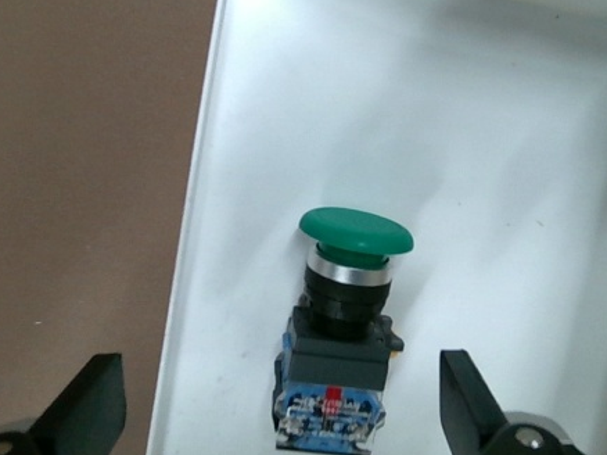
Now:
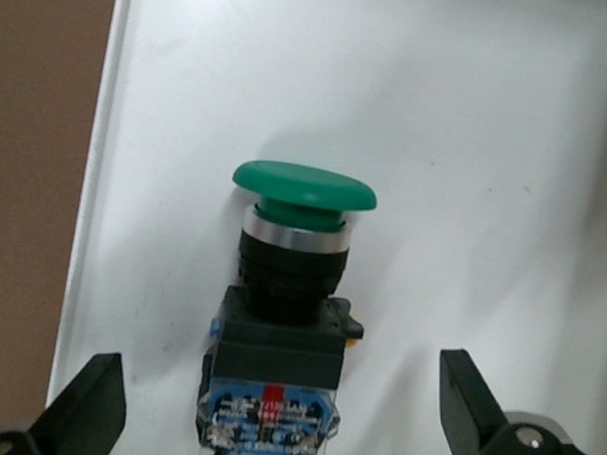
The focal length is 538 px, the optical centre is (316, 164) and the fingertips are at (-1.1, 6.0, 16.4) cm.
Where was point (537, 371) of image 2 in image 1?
[546, 375]
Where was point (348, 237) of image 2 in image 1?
[391, 271]
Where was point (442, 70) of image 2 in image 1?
[468, 125]
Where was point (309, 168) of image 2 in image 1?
[360, 213]
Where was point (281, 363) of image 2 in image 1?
[339, 370]
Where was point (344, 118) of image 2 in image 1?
[387, 168]
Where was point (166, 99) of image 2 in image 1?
[245, 159]
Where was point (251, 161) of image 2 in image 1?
[313, 209]
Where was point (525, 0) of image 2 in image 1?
[539, 64]
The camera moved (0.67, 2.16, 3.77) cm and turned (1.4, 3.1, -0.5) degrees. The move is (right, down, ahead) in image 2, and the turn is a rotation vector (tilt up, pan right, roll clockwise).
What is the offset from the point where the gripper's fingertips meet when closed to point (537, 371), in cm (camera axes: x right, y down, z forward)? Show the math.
Match in image 1: (546, 375)
Lens distortion: small, but the shift is too small to rely on once the turn is undone
Depth ≈ 18.5 cm
Right of the camera = (x - centre x) * depth / focal length = (537 - 316) * 18.5 / 538 = 7.6 cm
Down from the camera = (y - centre y) * depth / focal length = (371 - 164) * 18.5 / 538 = 7.1 cm
From the fingertips = (right, down, depth) - fingertips = (7.6, 7.1, 18.5) - (-1.1, 6.0, 16.4) = (8.7, 1.1, 2.1) cm
Would the fingertips close on that exact spot? no
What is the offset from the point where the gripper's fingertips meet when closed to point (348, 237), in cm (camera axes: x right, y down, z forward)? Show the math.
Match in image 1: (391, 271)
Lens distortion: small
Corrected for the turn = (391, 271) rotated by (-1.4, -3.1, 0.5) degrees = (361, 285)
Parallax in y = 285 - 237 = 48 px
Pixels from centre = 285 - 164 = 121 px
Depth = (focal length * move down - pixels from centre * move ahead) / parallax = (538 * 2.16 - 121 * 3.77) / 48 = (1162.08 - 456.17) / 48 = 705.91 / 48 = 14.7 cm
Right of the camera = (x - centre x) * depth / focal length = (348 - 316) * 14.7 / 538 = 0.9 cm
Down from the camera = (y - centre y) * depth / focal length = (237 - 164) * 14.7 / 538 = 2.0 cm
From the fingertips = (right, down, depth) - fingertips = (0.9, 2.0, 14.7) - (-1.1, 6.0, 16.4) = (2.0, -4.0, -1.7) cm
Would the fingertips close on that exact spot? no
